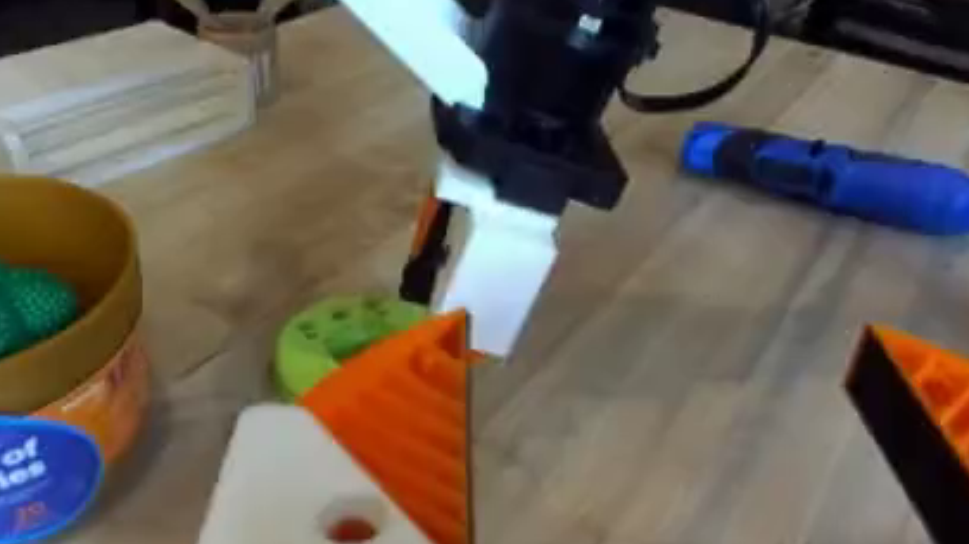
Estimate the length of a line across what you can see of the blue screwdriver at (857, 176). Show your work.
Physical size ≈ 4.3 cm
Edges: (849, 215), (863, 152)
Apparent size = √((863 - 849)² + (215 - 152)²) = 65 px
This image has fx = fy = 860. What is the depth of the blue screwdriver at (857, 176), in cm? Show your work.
Distance = focal length · physical size / apparent size = 860 · 4.3 / 65 = 56.9 cm
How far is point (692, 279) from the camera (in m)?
0.53
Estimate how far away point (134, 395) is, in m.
0.35
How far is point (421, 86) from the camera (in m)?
0.74
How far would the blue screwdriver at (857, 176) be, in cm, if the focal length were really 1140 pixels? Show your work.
Distance = focal length · physical size / apparent size = 1140 · 4.3 / 65 = 75.4 cm
